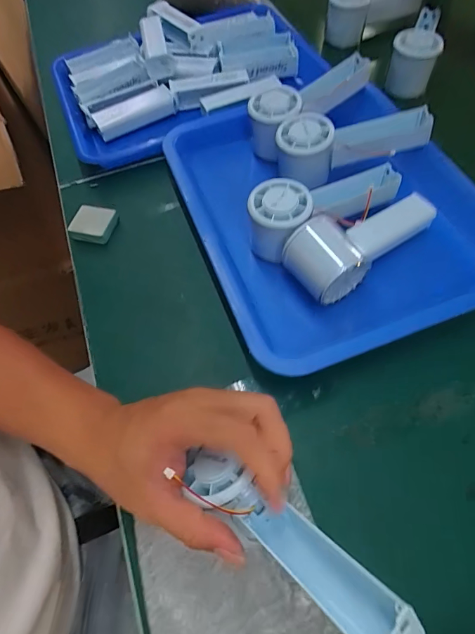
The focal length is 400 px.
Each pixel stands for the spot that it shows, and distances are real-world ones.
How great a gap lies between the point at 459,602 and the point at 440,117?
1.33m

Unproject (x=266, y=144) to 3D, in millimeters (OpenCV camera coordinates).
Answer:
(32, -190, 436)

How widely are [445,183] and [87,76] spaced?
0.47 meters

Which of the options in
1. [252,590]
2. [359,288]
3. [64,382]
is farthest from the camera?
[359,288]

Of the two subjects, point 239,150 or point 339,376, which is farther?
point 239,150

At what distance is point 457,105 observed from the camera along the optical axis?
3.789ft

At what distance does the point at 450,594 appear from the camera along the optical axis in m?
0.27

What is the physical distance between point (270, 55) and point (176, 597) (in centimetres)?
59.1

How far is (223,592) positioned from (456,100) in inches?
52.97

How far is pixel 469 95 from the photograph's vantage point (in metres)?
1.11

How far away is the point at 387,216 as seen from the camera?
372 millimetres

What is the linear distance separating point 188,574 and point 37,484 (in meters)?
0.17

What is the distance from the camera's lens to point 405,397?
0.31 metres

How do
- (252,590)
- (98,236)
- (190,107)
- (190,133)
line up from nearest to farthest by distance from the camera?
(252,590), (98,236), (190,133), (190,107)

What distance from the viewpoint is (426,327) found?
1.043 feet

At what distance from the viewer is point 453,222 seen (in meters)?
0.37

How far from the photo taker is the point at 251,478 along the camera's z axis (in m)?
0.23

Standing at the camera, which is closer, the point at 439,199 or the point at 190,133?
the point at 439,199

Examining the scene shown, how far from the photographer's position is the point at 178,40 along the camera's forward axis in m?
0.54

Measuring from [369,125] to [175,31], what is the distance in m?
0.33

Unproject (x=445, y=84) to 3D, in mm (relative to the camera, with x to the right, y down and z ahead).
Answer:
(571, -636, 1086)

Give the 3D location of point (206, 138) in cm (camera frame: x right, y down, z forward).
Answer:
(-3.7, -21.0, 46.8)

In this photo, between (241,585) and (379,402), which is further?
(379,402)
